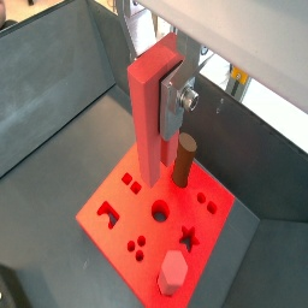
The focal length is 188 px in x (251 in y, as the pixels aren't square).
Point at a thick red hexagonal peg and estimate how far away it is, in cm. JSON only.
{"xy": [172, 279], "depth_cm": 22.9}
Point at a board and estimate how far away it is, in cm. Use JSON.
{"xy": [132, 217], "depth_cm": 36.5}
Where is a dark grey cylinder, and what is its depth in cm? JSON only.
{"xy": [182, 163], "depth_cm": 33.9}
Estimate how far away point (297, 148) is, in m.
0.331
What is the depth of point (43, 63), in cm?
48.5
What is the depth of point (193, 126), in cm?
46.7
